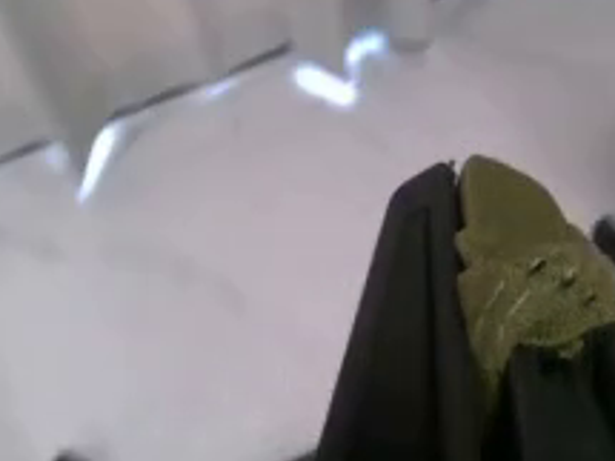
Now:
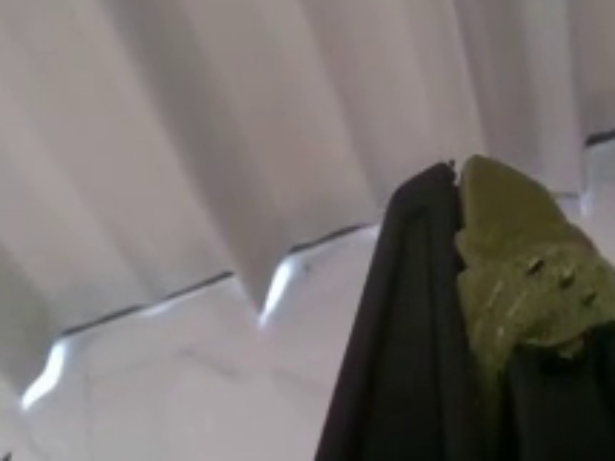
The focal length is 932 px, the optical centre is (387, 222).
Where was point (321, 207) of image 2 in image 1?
[146, 64]
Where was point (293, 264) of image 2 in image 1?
[116, 131]
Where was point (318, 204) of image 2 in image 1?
[143, 61]
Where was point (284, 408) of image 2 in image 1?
[122, 283]
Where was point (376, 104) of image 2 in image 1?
out of view
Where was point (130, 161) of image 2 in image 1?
out of view
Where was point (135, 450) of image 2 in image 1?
out of view
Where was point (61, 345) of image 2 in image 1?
out of view
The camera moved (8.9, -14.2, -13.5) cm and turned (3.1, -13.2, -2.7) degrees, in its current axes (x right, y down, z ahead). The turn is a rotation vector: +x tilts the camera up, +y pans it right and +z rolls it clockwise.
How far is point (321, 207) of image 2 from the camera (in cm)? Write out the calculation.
Same point in image 1: (146, 64)
Lens distortion: small
With the camera's turn undone = (146, 64) rotated by (-3.1, 13.2, 2.7) degrees = (373, 114)
Parallax in y = 114 - 207 = -93 px
Pixels from centre = 114 - 222 = -108 px
Depth = (focal length × move down - pixels from centre × move ahead) / parallax = (932 × (-14.2) - (-108) × (-13.5)) / (-93) = (-13234.4 - 1458) / (-93) = -14692.4 / (-93) = 158.0 cm
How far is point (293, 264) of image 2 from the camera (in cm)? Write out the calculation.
Same point in image 1: (116, 131)
Lens distortion: small
With the camera's turn undone = (116, 131) rotated by (-3.1, 13.2, 2.7) degrees = (342, 177)
Parallax in y = 177 - 264 = -87 px
Pixels from centre = 177 - 222 = -45 px
Depth = (focal length × move down - pixels from centre × move ahead) / parallax = (932 × (-14.2) - (-45) × (-13.5)) / (-87) = (-13234.4 - 607.5) / (-87) = -13841.9 / (-87) = 159.1 cm
